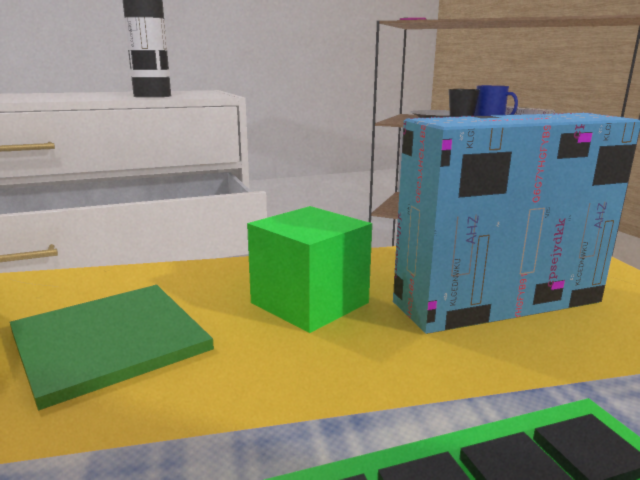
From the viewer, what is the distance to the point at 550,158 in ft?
0.569

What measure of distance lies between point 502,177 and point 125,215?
0.744 metres

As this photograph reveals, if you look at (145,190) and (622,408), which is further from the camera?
(145,190)

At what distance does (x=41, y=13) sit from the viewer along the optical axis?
2564mm

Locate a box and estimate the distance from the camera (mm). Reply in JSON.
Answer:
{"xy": [508, 214], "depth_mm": 176}

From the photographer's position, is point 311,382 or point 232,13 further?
point 232,13

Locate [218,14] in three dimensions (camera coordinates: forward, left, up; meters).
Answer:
(2.873, 0.582, 1.293)

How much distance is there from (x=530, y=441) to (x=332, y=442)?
0.049 m

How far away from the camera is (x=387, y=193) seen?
295.8cm

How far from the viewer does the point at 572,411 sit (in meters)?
0.121

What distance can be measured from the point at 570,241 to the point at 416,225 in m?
0.061

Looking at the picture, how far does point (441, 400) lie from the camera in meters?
0.147

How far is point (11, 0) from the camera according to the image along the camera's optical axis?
2.502 metres

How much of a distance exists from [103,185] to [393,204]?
94.1 centimetres

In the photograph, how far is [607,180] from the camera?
0.607 ft

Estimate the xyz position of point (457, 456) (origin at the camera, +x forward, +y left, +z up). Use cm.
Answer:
(10.7, -2.9, -4.6)

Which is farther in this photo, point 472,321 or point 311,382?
point 472,321

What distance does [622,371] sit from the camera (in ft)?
0.528
